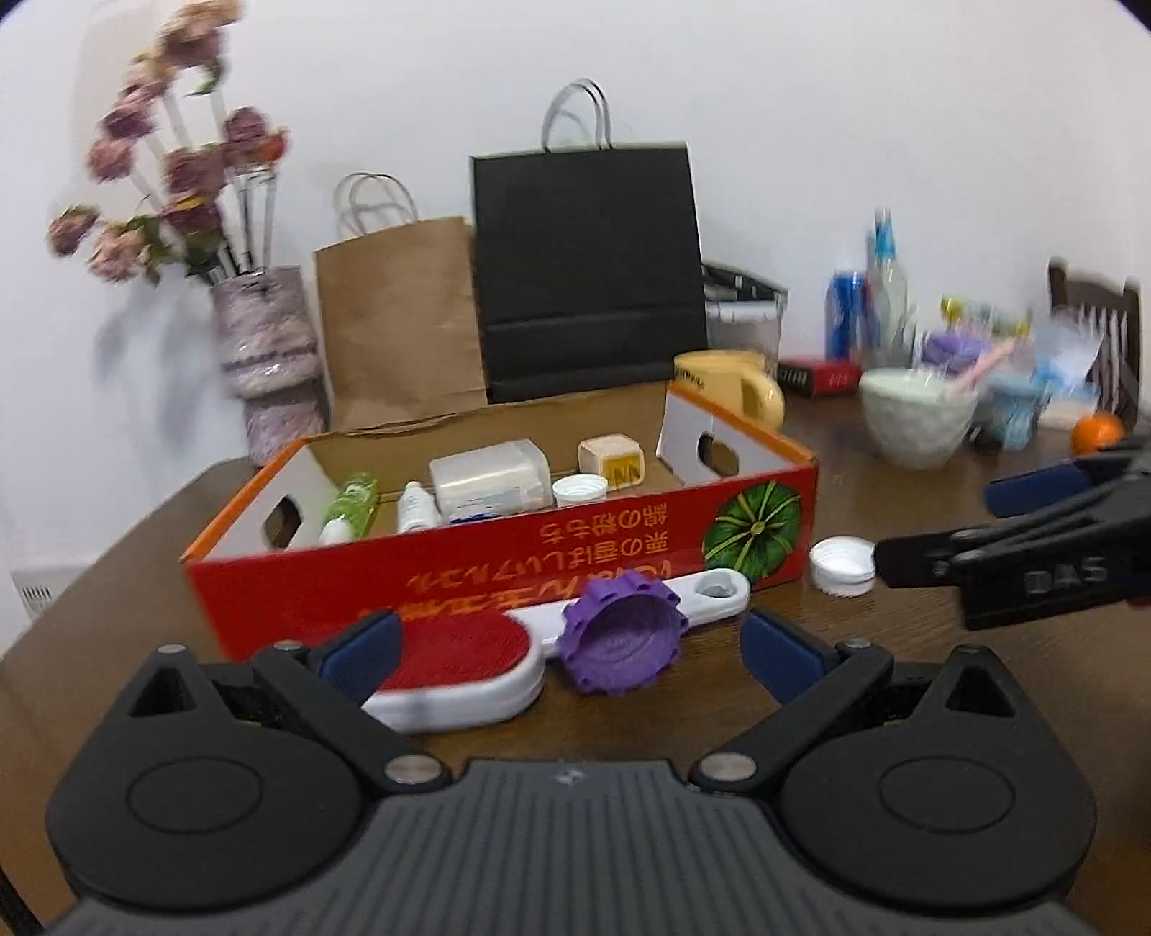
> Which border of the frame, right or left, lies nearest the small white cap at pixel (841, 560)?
right
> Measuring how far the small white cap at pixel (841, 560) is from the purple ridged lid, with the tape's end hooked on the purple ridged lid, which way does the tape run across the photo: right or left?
right
